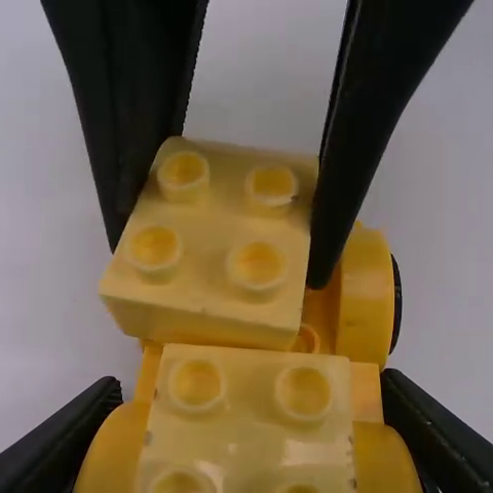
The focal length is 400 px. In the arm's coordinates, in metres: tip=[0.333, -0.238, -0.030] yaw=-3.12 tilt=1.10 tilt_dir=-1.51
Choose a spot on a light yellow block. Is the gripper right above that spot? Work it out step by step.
Light yellow block: pixel (186, 300)
Where the gripper would land: (248, 395)
Offset right in the image: about -0.006 m
Offset up in the image: about 0.003 m
Image right, in the arm's axes = (cos(yaw), sin(yaw)) = (cos(-3.12), sin(-3.12)) = (-1.000, -0.022)
Image up, in the arm's axes = (-sin(yaw), cos(yaw)) = (0.022, -1.000)
Move = offset right * image right + offset up * image up = -0.006 * (-1.000, -0.022) + 0.003 * (0.022, -1.000) = (0.006, -0.003) m
New position = tip + move = (0.333, -0.238) + (0.006, -0.003) = (0.339, -0.241) m
Distance to move = sqrt(0.006^2 + (-0.003)^2) = 0.007 m
Lined up (within 0.02 m)? 0.007 < 0.02, so yes
